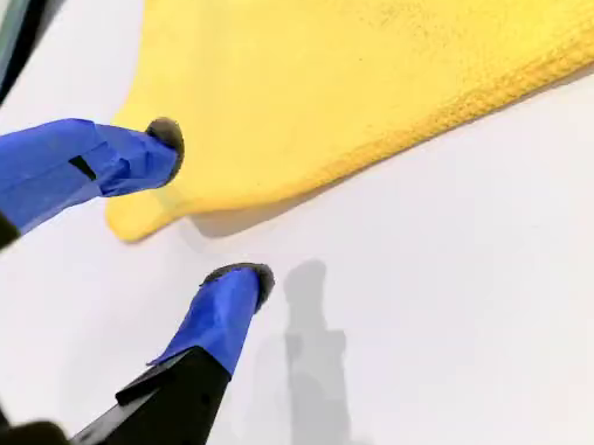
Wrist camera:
Q1. Say the depth of the point at x=302, y=291.
A: 0.07 meters
B: 0.11 meters
C: 0.17 meters
D: 0.04 meters
A1. C

Q2. What depth does the camera see the point at x=305, y=332 at?
A: 0.12 meters
B: 0.17 meters
A2. B

Q3. Using depth, how far is the point at x=302, y=291 from the point at x=440, y=353?
A: 0.03 meters
B: 0.05 meters
A3. B

Q4. Can you tell how far the point at x=342, y=386 is from the camera?
A: 0.08 meters
B: 0.15 meters
A4. B

